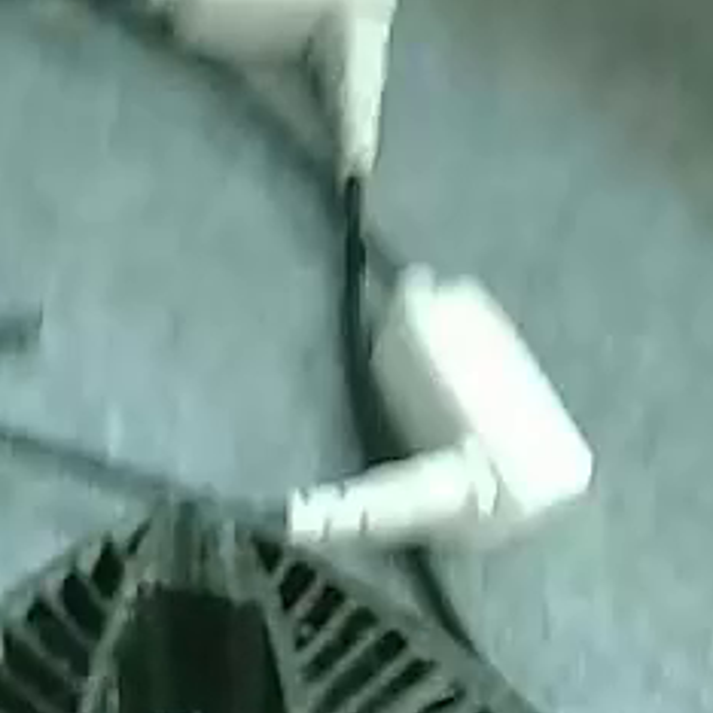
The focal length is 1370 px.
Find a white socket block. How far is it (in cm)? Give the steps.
Location: (455, 370)
Edge pixels: (399, 284), (542, 514)
Size in the image = √((542 − 399)² + (514 − 284)²) = 271 px
Real size ≈ 5.8 cm
Distance = focal length × real size / size in the image = 1370 × 5.8 / 271 = 29.3 cm
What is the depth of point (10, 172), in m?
0.296
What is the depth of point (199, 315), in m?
0.296
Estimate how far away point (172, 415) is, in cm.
28.2
